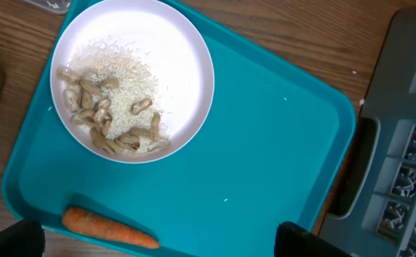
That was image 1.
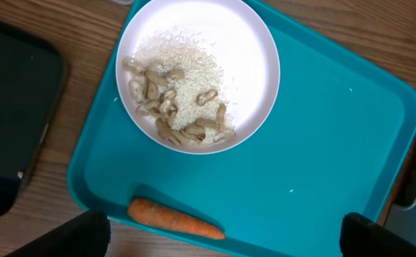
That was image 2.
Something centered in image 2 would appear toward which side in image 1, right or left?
left
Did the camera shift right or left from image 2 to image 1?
right
